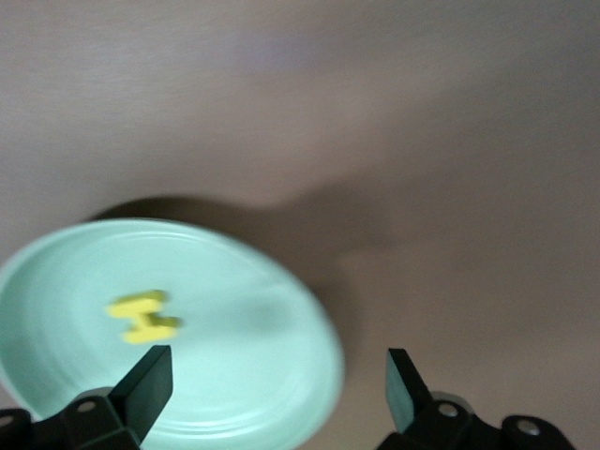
Relative to the jaws, the side-to-side position of the green plate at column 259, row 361 is 1.8 centimeters left.
The green plate is at a depth of 23.6 centimeters.
